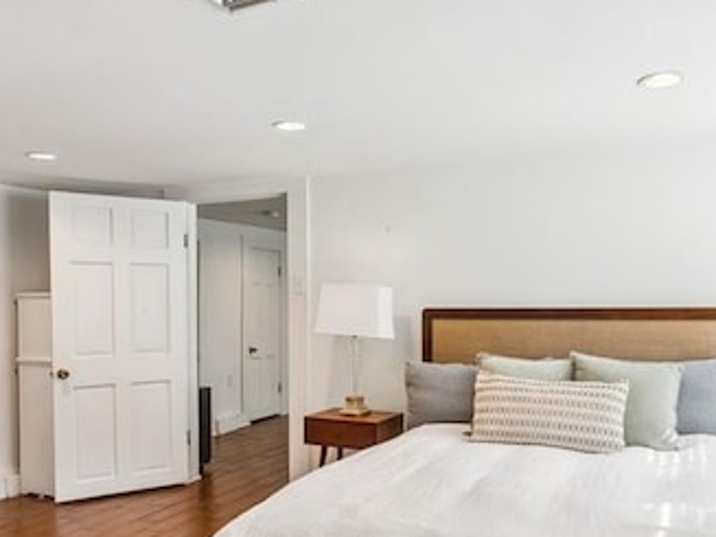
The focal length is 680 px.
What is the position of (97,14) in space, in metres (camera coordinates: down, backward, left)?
(-0.76, -2.18, 0.79)

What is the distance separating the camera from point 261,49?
8.08ft

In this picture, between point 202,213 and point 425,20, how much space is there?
16.2 feet

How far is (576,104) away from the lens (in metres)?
3.07

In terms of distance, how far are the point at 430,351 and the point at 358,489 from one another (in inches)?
77.9

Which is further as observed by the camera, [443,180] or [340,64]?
[443,180]

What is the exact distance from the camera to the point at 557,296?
4032 mm

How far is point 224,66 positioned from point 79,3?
2.05 ft

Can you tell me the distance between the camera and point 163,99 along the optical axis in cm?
306

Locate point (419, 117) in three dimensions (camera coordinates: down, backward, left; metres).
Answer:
(-0.72, -3.32, -0.30)

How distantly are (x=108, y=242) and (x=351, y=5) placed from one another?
3.42 metres

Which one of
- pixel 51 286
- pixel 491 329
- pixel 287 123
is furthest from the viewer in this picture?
pixel 51 286

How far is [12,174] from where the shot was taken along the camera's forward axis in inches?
185

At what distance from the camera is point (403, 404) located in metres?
4.47

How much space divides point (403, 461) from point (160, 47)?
1.81 meters

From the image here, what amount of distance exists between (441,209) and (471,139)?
757 mm

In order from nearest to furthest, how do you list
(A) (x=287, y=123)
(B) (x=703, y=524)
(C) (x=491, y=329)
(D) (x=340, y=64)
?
(B) (x=703, y=524) < (D) (x=340, y=64) < (A) (x=287, y=123) < (C) (x=491, y=329)

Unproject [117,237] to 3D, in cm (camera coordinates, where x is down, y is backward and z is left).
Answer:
(-21, -501, 171)

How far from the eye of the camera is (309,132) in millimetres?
3626

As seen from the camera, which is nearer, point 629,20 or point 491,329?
point 629,20

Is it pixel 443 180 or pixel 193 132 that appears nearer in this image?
pixel 193 132

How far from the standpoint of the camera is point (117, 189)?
5474 mm

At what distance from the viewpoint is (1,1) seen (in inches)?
82.6
